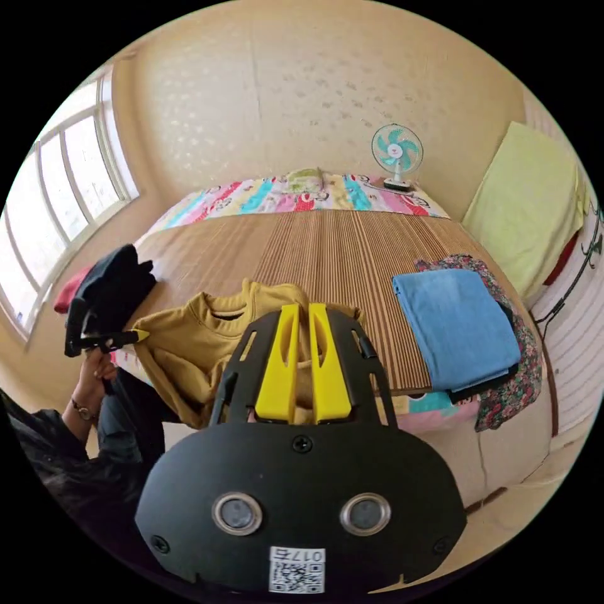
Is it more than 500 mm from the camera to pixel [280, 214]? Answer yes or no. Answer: yes
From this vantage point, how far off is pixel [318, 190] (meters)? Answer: 1.032 m
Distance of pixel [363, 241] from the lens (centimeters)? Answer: 64.3 cm
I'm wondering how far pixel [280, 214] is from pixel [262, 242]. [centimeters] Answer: 27.0 cm
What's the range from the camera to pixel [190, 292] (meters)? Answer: 0.567 m
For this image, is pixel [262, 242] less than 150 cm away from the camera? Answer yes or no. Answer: yes
